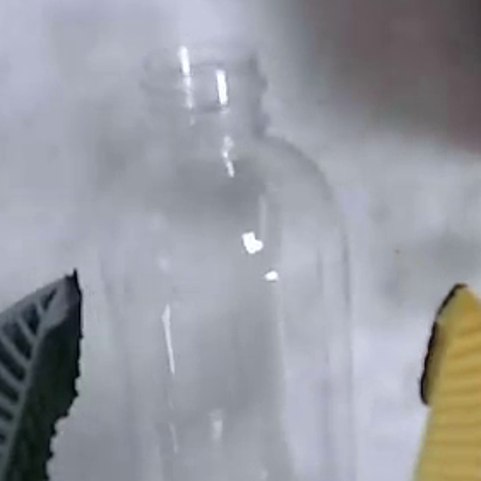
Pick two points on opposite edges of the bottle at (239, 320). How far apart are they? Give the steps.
Actual span ~ 4.9 cm
Opposite edges: (117, 325), (348, 316)
Span in the image = sqrt((348 - 117)**2 + (325 - 316)**2) = 231 px
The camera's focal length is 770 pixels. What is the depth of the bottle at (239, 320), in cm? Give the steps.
Distance = focal length * actual span / span in the image = 770 * 4.9 / 231 = 16.3 cm
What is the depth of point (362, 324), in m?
0.165
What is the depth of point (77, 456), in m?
0.178
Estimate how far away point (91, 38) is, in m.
0.143
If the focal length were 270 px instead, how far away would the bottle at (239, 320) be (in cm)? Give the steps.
Distance = focal length * actual span / span in the image = 270 * 4.9 / 231 = 5.7 cm
